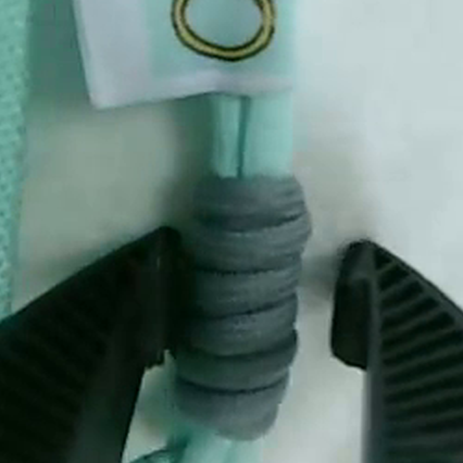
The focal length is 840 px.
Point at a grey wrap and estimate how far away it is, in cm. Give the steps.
Location: (247, 234)
Opposite edges: (232, 438), (252, 179)
Apparent span = sqrt((252 - 232)^2 + (438 - 179)^2) = 260 px
Real span: about 3.7 cm
Depth = focal length * real span / apparent span = 840 * 3.7 / 260 = 12.0 cm
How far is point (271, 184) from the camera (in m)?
0.121
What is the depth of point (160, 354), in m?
0.121
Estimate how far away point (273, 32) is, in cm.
11.9
